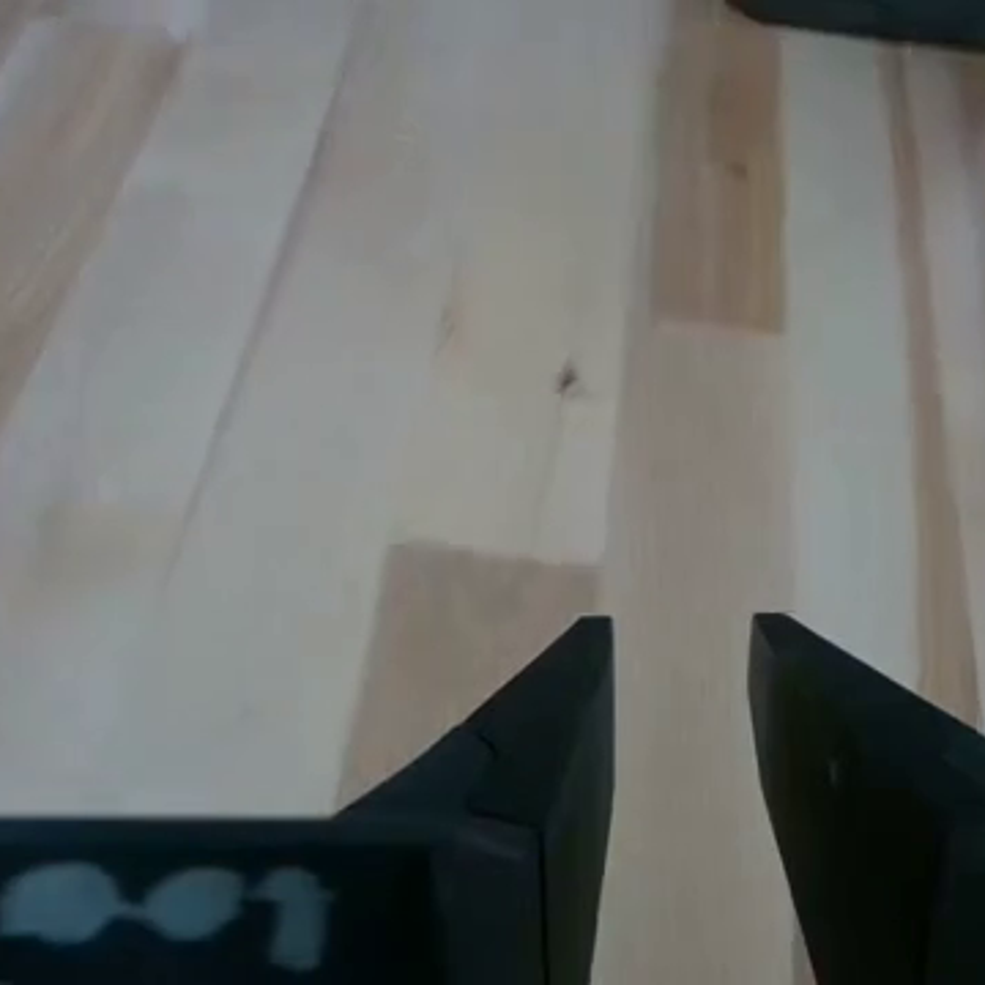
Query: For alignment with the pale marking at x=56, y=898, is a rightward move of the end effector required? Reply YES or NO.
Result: NO
